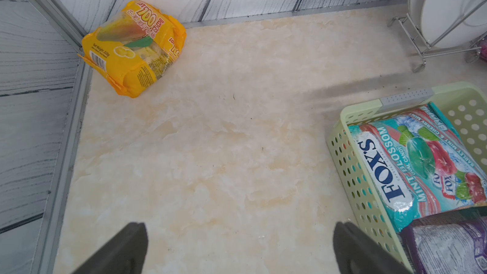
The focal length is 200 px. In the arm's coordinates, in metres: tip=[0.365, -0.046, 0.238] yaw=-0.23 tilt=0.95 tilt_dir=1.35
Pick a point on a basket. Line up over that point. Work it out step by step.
Basket: pixel (465, 105)
Going straight down, the gripper lands at: (235, 226)
Error right in the image: about 0.344 m
Error up in the image: about 0.150 m
Image right, in the arm's axes = (cos(yaw), sin(yaw)) = (cos(-0.23), sin(-0.23)) = (0.974, -0.228)
Image up, in the arm's axes = (-sin(yaw), cos(yaw)) = (0.228, 0.974)
Move = error right * image right + error up * image up = 0.344 * (0.974, -0.228) + 0.150 * (0.228, 0.974) = (0.369, 0.068) m
Goal = tip + move = (0.365, -0.046) + (0.369, 0.068) = (0.734, 0.022) m
Distance to move = sqrt(0.369^2 + 0.068^2) = 0.375 m
Lined up before the move (within 0.02 m)? 0.375 >= 0.02, so no
